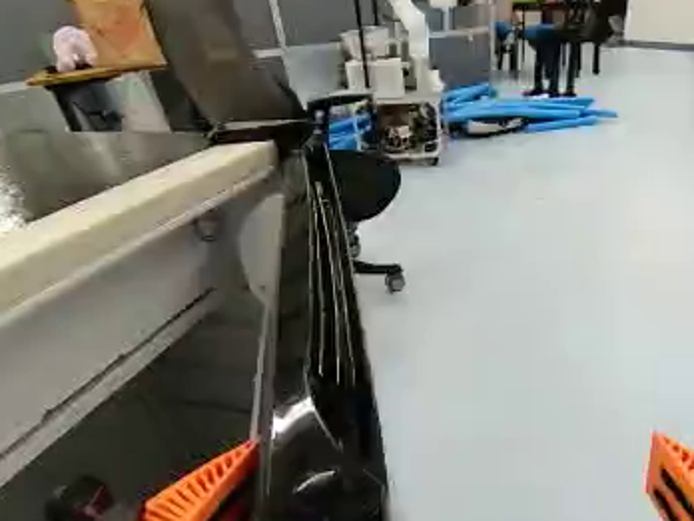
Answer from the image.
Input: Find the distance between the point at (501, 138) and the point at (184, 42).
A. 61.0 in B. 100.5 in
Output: B. 100.5 in
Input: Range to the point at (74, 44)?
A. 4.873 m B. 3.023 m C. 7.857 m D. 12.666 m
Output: B. 3.023 m
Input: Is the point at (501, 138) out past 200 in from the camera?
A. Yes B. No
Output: B. No
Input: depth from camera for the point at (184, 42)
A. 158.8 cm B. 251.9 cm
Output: A. 158.8 cm
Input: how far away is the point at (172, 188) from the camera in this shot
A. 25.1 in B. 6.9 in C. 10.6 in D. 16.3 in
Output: D. 16.3 in
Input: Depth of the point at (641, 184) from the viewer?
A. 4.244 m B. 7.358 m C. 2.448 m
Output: C. 2.448 m
